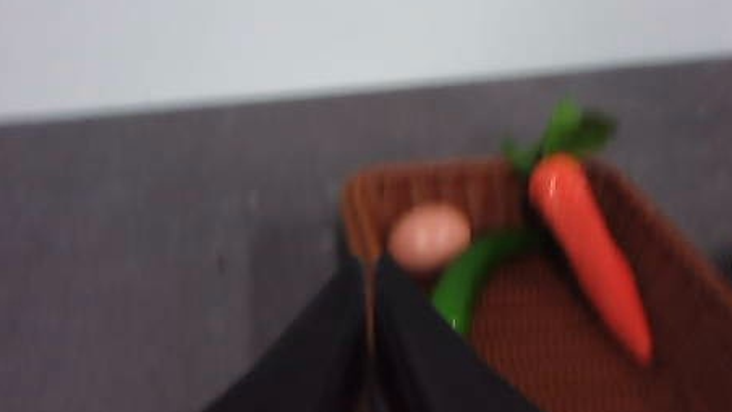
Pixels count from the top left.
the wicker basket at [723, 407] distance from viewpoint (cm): 36.8
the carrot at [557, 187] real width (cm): 3.1
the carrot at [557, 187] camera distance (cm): 48.2
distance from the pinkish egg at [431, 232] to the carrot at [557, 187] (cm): 8.8
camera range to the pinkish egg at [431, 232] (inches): 18.7
